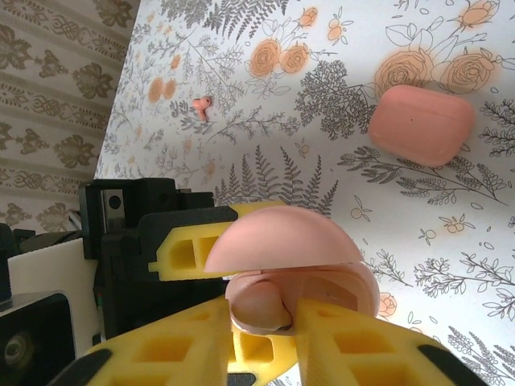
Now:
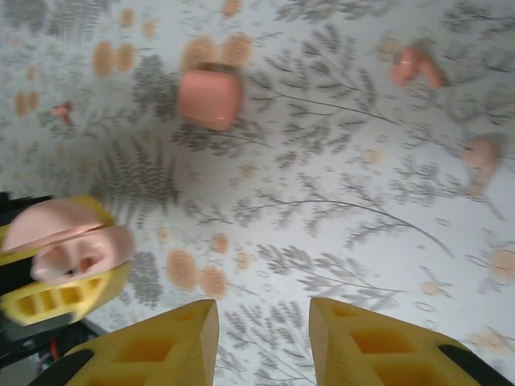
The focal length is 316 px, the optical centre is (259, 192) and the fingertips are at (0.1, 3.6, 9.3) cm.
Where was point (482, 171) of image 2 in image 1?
out of view
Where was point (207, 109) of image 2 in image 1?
[417, 137]
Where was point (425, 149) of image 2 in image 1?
out of view
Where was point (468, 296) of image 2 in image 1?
out of view
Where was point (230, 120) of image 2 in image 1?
[449, 156]
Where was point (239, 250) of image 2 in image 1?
[413, 323]
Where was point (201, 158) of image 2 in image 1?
[379, 192]
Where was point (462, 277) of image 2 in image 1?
out of view
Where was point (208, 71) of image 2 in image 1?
[427, 91]
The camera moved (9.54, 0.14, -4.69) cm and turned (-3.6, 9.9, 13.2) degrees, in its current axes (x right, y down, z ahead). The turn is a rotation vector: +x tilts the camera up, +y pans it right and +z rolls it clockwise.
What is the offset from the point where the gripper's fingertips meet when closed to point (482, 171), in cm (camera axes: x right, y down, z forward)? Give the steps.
In image 1: out of view, so can't triangulate
Depth by eye ≈ 17.3 cm
Right of the camera ≈ 12.4 cm
Down from the camera ≈ -1.2 cm
From the fingertips = (right, down, depth) - fingertips = (12.4, -1.2, 17.3) - (0.1, 3.6, 9.3) = (12.3, -4.8, 8.0) cm
Between the fingers? no
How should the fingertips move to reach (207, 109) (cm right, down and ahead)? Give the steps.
In image 1: (417, 137)
Lens distortion: small
With the camera's turn undone = (417, 137) rotated by (3.6, -9.9, -13.2) degrees = (338, 93)
Parallax in x = 338 - 207 = 131 px
Pixels from centre = 338 - 259 = 79 px
Depth = (focal length × move right - pixels from centre × move ahead) / parallax = (316 × 9.54 - 79 × (-4.69)) / 131 = (3014.64 - (-370.51)) / 131 = 3385.15 / 131 = 25.8 cm
Right of the camera = (x - centre x) × depth / focal length = (207 - 259) × 25.8 / 316 = -4.2 cm
Down from the camera = (y - centre y) × depth / focal length = (109 - 192) × 25.8 / 316 = -6.8 cm
From the fingertips = (right, down, depth) - fingertips = (-4.2, -6.8, 25.8) - (0.1, 3.6, 9.3) = (-4.3, -10.4, 16.5) cm
Between the fingers? no
